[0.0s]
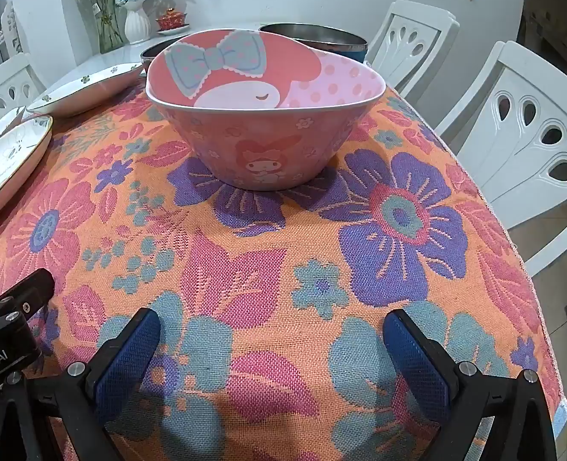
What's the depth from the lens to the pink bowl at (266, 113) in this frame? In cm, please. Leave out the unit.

8.8

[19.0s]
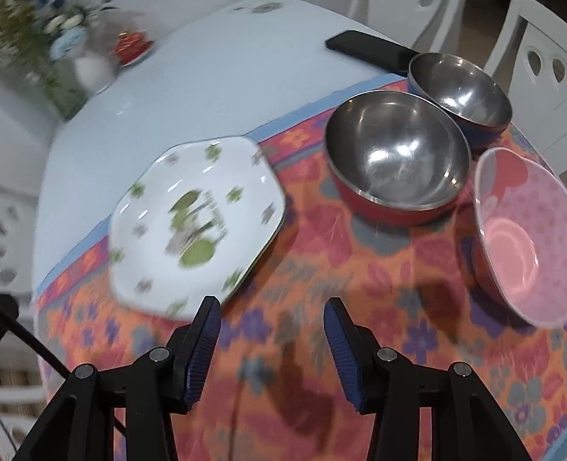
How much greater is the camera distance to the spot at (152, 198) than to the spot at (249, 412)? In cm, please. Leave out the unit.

9.5

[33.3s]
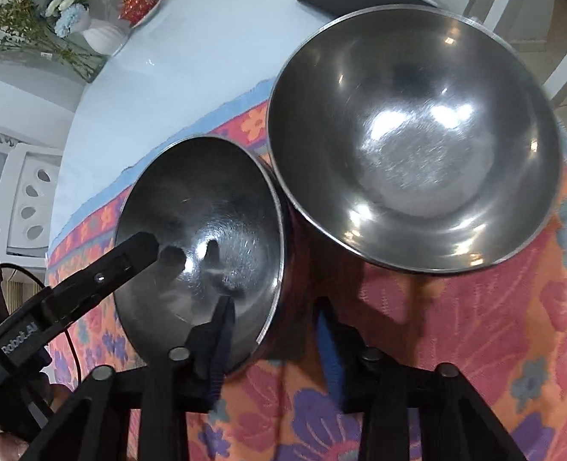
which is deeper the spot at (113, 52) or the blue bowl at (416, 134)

spot at (113, 52)

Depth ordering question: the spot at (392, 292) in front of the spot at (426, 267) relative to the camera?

No

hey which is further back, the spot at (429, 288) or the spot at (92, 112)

spot at (92, 112)

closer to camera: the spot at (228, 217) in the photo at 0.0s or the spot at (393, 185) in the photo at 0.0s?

spot at (228, 217) in the photo at 0.0s

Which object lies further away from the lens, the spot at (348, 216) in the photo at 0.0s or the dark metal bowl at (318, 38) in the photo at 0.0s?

dark metal bowl at (318, 38) in the photo at 0.0s

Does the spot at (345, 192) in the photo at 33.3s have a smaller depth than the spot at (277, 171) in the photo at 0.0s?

Yes

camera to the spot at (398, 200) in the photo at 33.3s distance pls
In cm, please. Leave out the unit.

10.7

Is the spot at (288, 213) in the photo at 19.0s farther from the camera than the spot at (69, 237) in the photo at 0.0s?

Yes

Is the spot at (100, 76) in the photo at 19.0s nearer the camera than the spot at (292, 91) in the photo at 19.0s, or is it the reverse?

spot at (292, 91) in the photo at 19.0s

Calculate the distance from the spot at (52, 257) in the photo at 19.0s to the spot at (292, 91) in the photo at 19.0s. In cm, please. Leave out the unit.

45.3

